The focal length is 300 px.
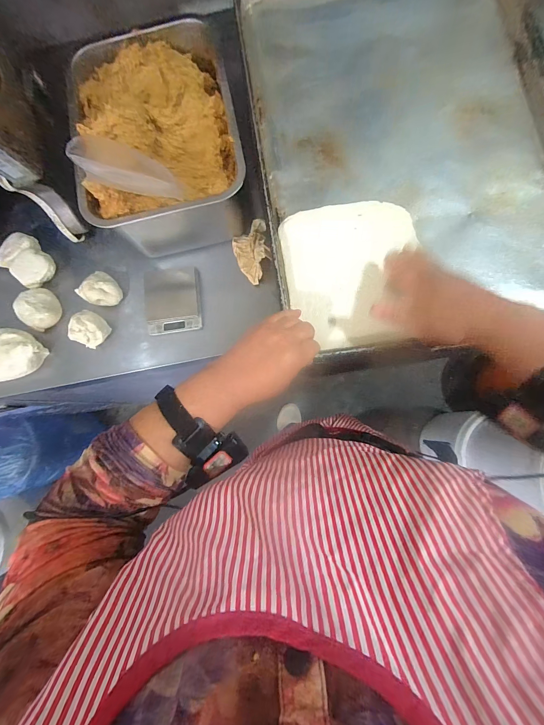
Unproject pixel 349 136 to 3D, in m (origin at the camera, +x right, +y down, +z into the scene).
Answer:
(0.113, -0.329, 0.440)

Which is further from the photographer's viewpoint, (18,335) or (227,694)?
(18,335)

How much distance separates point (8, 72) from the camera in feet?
1.461

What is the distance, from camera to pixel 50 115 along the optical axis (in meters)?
0.550

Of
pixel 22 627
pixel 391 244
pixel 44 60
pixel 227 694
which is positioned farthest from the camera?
pixel 44 60

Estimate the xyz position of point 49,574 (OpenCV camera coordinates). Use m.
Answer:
(-0.166, 0.158, 0.225)

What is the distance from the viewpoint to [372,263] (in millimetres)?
405

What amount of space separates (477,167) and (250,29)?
41.5 centimetres

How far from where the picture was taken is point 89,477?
273mm

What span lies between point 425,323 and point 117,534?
35.2 centimetres

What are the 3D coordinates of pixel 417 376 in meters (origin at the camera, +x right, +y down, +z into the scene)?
(0.585, 0.058, 1.212)

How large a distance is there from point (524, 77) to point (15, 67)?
2.495ft

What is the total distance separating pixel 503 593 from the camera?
153 mm

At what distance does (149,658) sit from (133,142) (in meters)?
0.619

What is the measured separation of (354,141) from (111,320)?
0.534m

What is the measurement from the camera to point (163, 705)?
145 mm

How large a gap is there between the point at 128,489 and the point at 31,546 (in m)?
0.079

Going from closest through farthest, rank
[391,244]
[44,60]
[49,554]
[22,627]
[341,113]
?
[22,627] < [49,554] < [391,244] < [341,113] < [44,60]

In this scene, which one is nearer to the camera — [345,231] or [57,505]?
[57,505]

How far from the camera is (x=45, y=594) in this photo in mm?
213

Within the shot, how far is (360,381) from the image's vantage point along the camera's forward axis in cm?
130.6

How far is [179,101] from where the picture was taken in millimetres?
493
